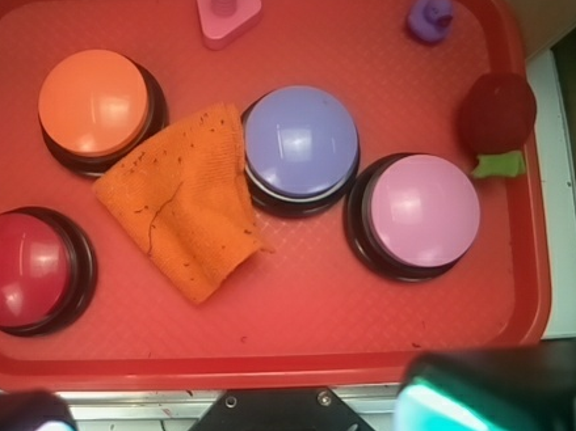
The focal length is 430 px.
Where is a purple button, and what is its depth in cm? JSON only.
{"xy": [299, 143], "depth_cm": 25.8}
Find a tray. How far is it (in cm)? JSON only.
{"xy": [239, 338], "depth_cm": 27.9}
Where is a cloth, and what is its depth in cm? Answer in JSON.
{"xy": [188, 199], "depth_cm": 24.2}
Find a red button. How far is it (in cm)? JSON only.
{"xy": [21, 270], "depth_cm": 23.9}
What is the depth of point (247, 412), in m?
0.259
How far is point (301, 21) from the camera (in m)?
0.298
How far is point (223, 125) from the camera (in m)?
0.248
